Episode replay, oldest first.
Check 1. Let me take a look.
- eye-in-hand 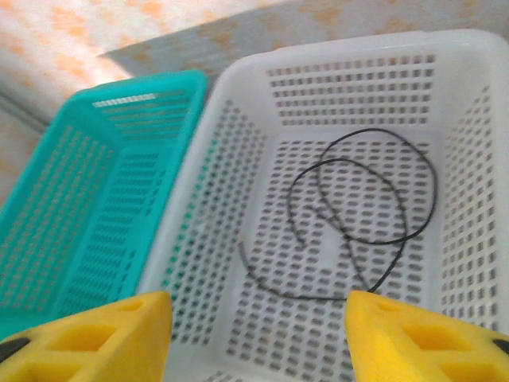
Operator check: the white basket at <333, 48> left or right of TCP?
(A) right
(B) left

A

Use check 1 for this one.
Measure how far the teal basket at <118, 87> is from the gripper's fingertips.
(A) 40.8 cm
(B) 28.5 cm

A

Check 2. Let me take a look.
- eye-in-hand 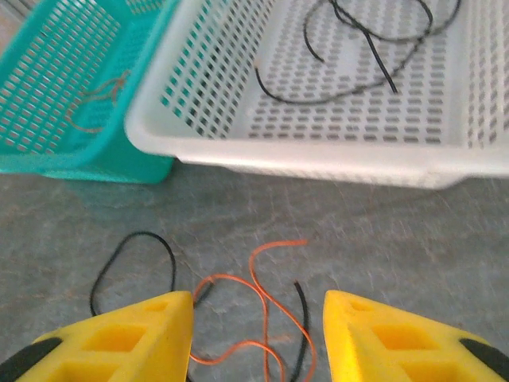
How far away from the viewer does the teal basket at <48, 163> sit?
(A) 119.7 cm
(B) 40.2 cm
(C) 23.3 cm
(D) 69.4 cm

C

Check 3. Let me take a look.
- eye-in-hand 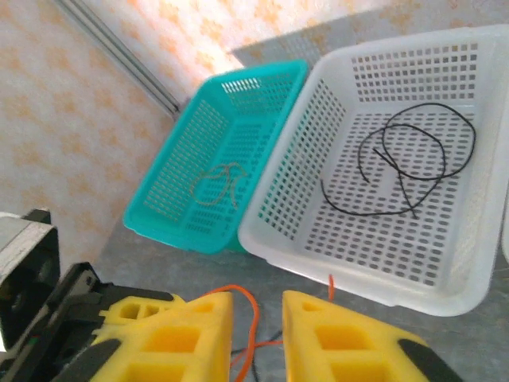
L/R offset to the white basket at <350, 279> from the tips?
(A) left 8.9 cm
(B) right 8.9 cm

B

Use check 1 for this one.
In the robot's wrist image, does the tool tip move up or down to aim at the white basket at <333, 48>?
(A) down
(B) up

B

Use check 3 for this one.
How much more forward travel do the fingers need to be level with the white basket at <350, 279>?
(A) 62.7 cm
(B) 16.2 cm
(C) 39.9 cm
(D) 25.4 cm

B

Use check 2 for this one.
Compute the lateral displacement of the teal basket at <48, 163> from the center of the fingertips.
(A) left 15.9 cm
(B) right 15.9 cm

A

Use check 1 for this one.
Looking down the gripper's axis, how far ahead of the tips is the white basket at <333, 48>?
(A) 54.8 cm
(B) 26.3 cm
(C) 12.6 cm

B

